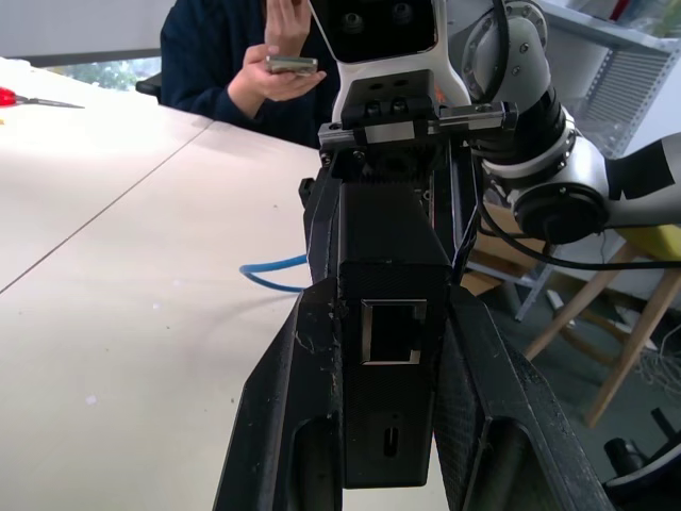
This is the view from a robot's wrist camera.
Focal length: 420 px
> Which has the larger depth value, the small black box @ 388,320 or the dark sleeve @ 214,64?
The dark sleeve
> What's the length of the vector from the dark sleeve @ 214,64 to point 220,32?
5.9 centimeters
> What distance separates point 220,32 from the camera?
78.6 centimeters
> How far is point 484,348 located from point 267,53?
69.1 centimeters
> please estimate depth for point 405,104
14.8 centimeters
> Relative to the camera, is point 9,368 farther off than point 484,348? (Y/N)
Y
